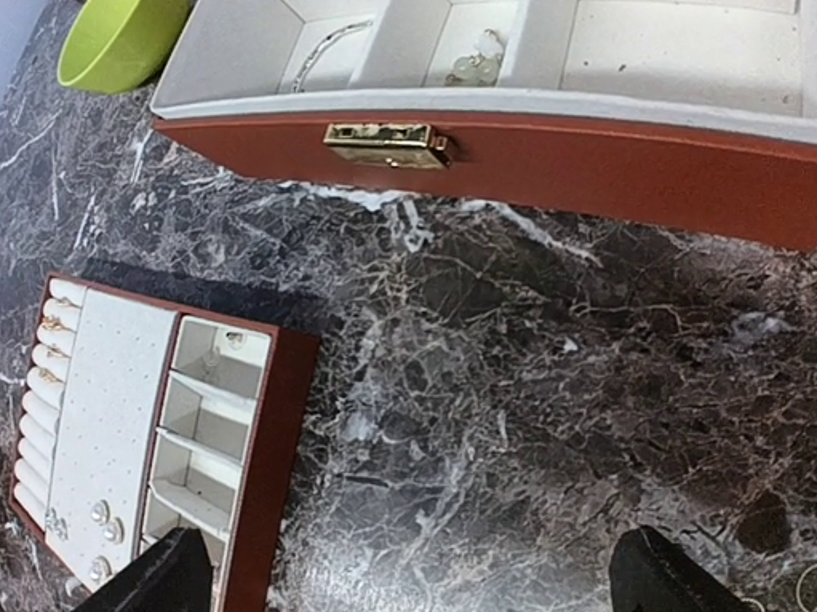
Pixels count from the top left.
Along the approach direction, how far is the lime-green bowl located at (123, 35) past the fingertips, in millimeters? 243 mm
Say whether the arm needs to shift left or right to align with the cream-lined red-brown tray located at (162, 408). Left
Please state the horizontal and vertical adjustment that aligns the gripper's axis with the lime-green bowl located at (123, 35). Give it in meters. 0.168 m to the left, then 0.103 m up
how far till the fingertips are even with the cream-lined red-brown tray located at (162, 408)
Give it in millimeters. 103 mm
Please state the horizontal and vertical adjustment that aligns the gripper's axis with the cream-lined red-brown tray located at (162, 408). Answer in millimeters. 103 mm to the left, then 48 mm down
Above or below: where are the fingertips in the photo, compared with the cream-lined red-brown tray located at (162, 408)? Below
